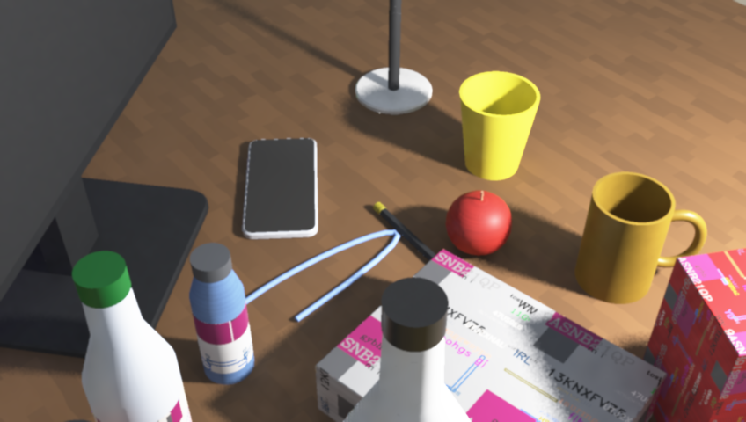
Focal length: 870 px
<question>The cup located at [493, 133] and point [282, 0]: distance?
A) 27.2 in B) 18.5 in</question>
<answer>B</answer>
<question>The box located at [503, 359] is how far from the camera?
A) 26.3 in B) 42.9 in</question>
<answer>A</answer>
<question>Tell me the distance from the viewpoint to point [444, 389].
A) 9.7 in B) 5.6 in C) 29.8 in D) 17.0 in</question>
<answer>D</answer>
